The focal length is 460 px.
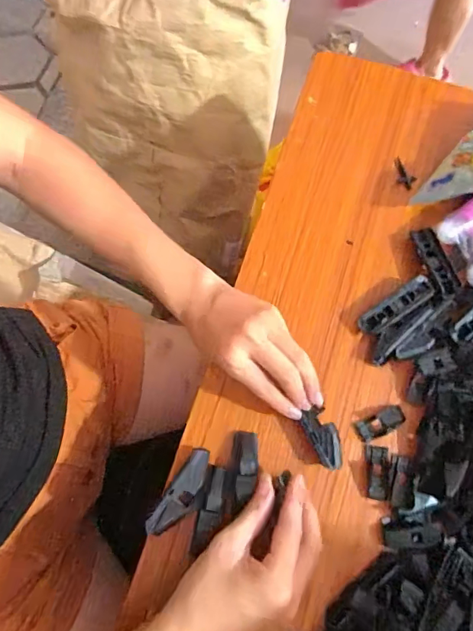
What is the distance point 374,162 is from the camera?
1.541 feet

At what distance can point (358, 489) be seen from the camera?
37.5 centimetres

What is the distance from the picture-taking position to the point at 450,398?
0.381 meters

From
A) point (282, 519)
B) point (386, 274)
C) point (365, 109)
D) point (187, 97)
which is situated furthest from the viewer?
point (187, 97)

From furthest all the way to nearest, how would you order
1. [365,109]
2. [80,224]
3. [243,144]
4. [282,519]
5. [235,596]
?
[243,144]
[365,109]
[80,224]
[282,519]
[235,596]

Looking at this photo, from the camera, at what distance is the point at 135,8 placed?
59.1 centimetres

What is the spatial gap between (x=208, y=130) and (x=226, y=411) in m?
0.457

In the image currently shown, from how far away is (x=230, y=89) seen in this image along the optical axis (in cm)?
65.5

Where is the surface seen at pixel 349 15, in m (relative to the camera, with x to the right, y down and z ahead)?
(0.297, -0.790, 1.216)

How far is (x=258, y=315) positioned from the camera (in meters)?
0.345

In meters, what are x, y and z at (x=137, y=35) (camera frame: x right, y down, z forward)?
(-0.129, -0.364, 0.603)

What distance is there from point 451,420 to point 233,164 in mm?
515

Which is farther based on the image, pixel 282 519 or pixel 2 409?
pixel 2 409

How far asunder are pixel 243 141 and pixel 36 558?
60.1cm

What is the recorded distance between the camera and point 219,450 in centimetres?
37.7

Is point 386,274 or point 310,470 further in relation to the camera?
point 386,274

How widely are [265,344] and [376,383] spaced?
0.408ft

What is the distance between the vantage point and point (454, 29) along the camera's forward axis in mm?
1055

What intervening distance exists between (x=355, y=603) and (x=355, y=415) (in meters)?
0.137

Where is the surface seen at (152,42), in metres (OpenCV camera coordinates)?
(-0.109, -0.356, 0.604)

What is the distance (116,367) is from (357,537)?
329 millimetres

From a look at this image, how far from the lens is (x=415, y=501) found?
36.2 centimetres

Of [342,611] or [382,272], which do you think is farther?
[382,272]
